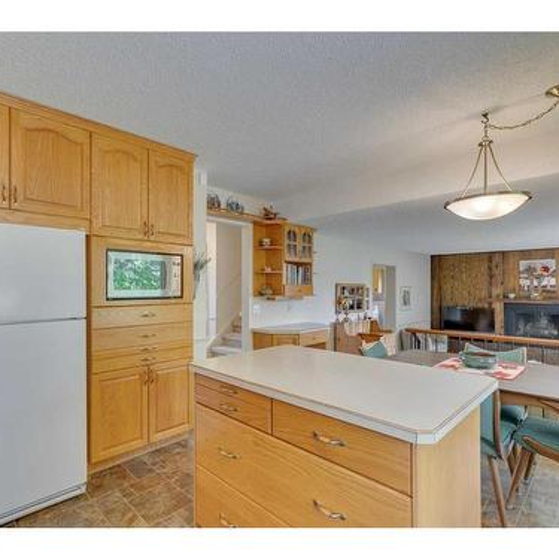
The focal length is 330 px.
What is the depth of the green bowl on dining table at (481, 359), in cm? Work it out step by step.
Edge pixels: (460, 359), (497, 361)
Actual size ≈ 27.7 cm
Size in pixels = √((497 − 460)² + (361 − 359)²) = 37 px
Depth = focal length × actual size / size in pixels = 330 × 27.7 / 37 = 247.1 cm
